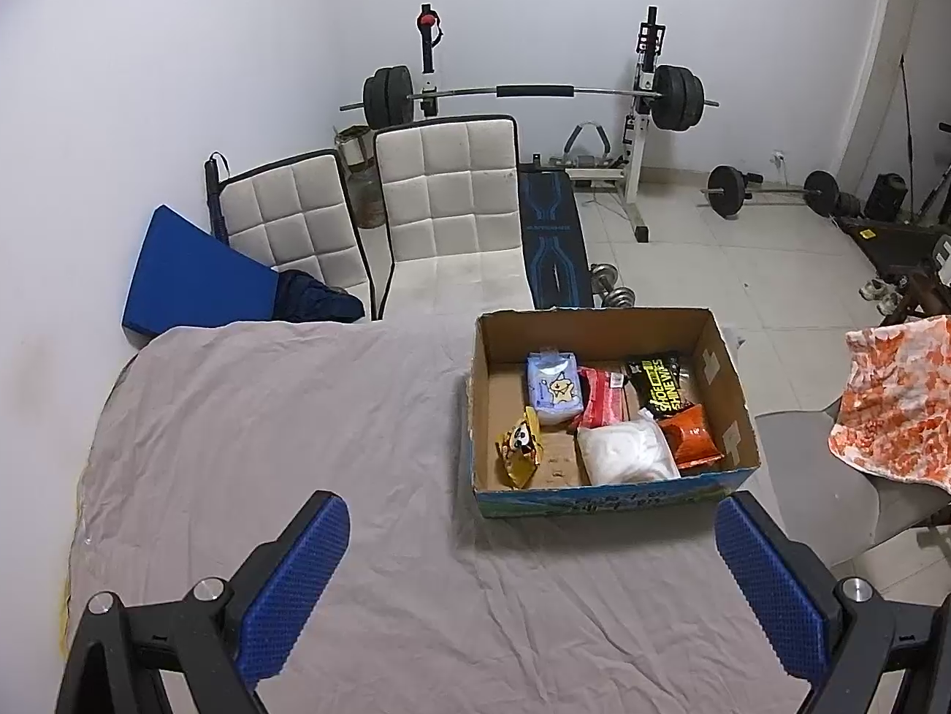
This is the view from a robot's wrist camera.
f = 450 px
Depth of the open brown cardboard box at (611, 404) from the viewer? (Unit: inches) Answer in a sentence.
The depth of the open brown cardboard box at (611, 404) is 24.3 in.
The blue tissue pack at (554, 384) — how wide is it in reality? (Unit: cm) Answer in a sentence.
A gripper closing on the blue tissue pack at (554, 384) needs an opening of about 7.4 cm.
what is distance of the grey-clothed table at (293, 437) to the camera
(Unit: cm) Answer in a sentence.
The camera sees the grey-clothed table at (293, 437) at a depth of 60.5 cm.
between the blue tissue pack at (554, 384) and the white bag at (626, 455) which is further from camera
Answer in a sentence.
Of the two, the blue tissue pack at (554, 384) and the white bag at (626, 455), the farther is the blue tissue pack.
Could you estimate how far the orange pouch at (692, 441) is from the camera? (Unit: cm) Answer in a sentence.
The orange pouch at (692, 441) has a depth from the camera of 55.6 cm.
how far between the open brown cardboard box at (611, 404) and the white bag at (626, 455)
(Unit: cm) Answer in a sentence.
The Euclidean distance from the open brown cardboard box at (611, 404) to the white bag at (626, 455) measures 10.0 cm.
